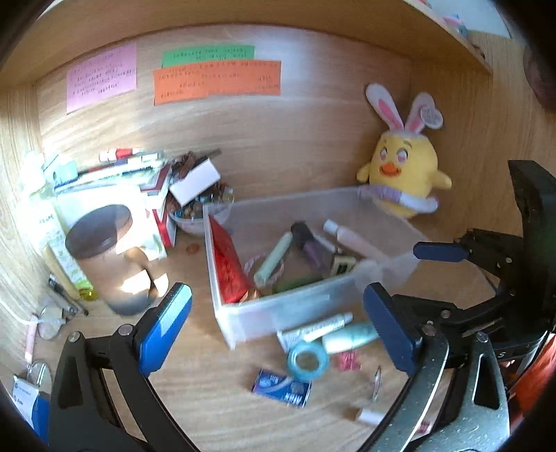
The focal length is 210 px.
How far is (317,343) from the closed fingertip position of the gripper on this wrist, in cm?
10.7

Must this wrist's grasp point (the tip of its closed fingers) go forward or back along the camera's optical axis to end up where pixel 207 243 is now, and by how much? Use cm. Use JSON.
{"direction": "forward", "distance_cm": 7.7}

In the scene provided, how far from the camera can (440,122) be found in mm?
304

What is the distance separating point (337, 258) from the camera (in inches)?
10.07

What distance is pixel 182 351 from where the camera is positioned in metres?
0.182

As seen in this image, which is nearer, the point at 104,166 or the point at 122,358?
the point at 122,358

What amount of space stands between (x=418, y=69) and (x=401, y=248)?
417 mm

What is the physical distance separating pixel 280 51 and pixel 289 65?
1.23 inches

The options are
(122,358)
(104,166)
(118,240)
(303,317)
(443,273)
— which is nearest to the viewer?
(122,358)

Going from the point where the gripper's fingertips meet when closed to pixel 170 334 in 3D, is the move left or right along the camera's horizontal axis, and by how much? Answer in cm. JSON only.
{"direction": "left", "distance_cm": 4.8}

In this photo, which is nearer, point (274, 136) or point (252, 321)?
point (252, 321)

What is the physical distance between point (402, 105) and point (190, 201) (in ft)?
1.625

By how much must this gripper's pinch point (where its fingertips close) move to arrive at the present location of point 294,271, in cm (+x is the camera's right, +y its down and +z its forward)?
(2.3, 2.7, 15.5)

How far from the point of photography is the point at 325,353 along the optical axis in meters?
0.177

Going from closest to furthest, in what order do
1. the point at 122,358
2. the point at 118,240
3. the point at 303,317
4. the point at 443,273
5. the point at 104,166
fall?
1. the point at 122,358
2. the point at 118,240
3. the point at 303,317
4. the point at 104,166
5. the point at 443,273

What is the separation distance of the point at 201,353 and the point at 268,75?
1.318ft

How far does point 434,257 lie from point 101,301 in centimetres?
41.2

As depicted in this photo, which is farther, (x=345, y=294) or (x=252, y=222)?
(x=252, y=222)

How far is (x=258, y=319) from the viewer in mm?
173

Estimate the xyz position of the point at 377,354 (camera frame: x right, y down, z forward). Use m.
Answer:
(0.108, 0.140, 0.183)

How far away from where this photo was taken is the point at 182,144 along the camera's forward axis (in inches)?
12.39

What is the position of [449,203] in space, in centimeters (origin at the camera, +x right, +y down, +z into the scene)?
(36.2, -4.6, 34.2)

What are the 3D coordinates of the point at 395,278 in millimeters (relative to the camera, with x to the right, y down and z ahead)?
(152, 69, 239)

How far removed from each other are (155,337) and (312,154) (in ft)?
1.322

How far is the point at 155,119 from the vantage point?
0.899 ft

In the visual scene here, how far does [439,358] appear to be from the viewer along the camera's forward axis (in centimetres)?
4.6

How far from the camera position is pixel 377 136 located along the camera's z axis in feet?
1.373
